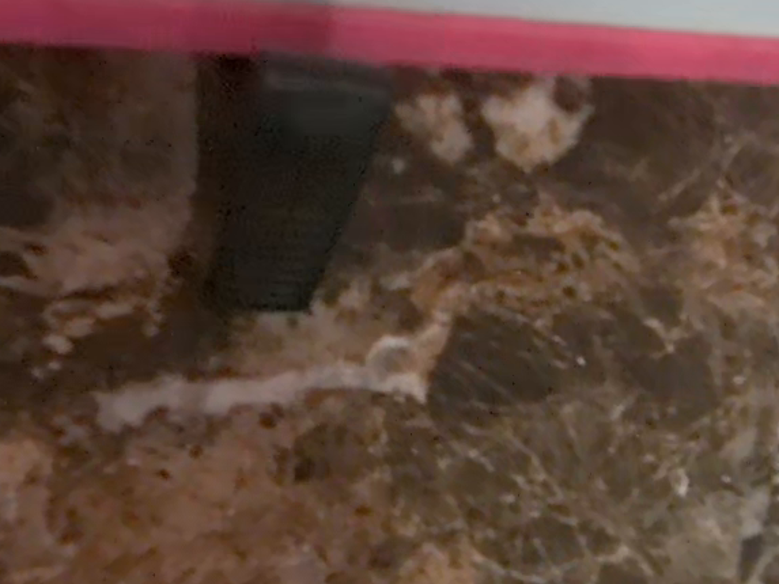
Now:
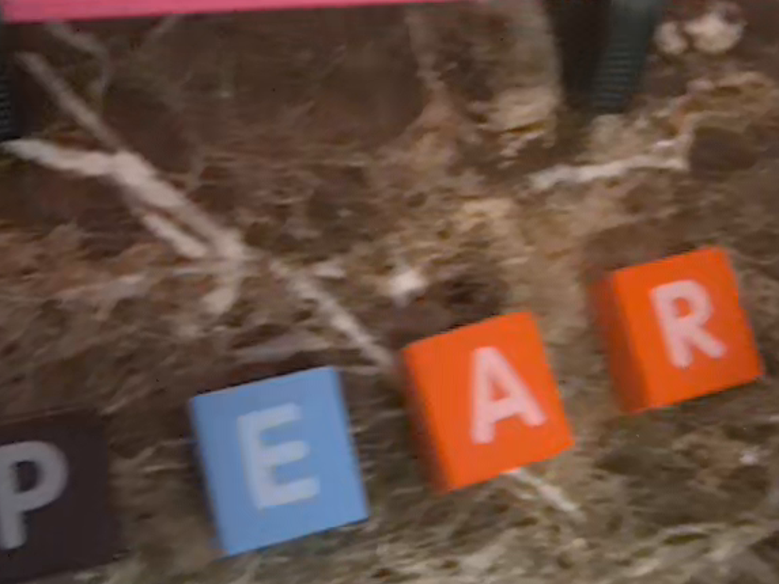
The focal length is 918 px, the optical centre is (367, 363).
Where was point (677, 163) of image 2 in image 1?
[410, 384]
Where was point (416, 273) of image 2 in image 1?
out of view
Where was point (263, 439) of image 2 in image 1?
out of view
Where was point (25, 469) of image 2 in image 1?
out of view
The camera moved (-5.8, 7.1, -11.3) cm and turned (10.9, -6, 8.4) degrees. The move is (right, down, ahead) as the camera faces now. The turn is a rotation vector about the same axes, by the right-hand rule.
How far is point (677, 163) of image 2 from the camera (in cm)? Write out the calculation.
Match in image 1: (410, 384)
Lens distortion: small, but non-square pixels can throw off triangulation
Estimated depth ≈ 23.2 cm
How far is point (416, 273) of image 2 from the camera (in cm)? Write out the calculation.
Match in image 1: out of view, so can't triangulate
Estimated depth ≈ 21.2 cm
